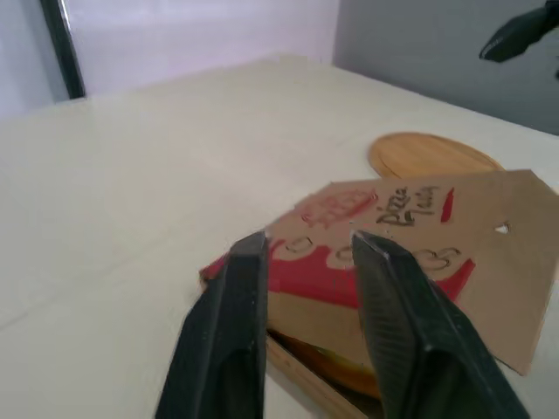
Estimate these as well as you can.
Q1. Is the spot at pixel 131,269 less than 10cm from the camera?
A1. no

Q2. What is the distance between the camera and the spot at pixel 214,331 (cm)?
A2. 6.1cm

Q3. The spot at pixel 397,289 is less than 3cm from camera, true?
A3. no

